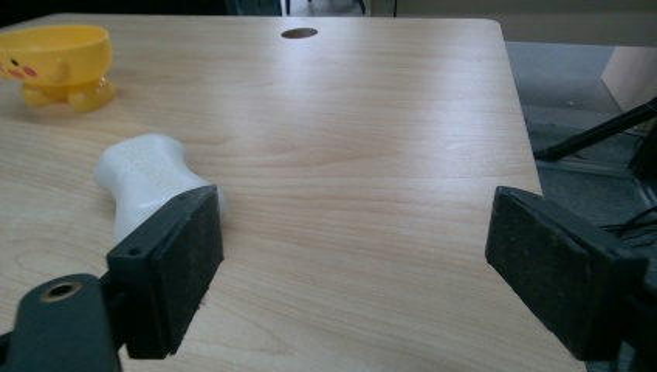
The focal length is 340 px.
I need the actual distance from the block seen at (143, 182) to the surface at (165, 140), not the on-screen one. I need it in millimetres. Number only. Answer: 47
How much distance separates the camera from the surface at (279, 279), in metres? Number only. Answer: 0.151
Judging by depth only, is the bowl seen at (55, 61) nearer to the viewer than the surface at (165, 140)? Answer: No.
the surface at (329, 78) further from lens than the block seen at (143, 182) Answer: Yes.
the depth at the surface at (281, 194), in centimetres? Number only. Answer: 19.5
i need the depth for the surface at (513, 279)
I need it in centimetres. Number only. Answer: 8.4
